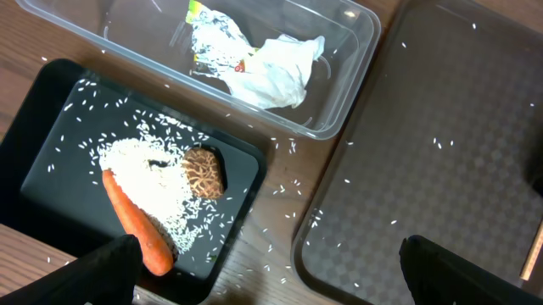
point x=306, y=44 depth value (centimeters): 31.7
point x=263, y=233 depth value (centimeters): 33.8
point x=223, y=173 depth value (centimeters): 33.7
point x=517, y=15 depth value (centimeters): 36.0
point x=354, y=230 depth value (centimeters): 33.9
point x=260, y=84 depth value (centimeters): 31.7
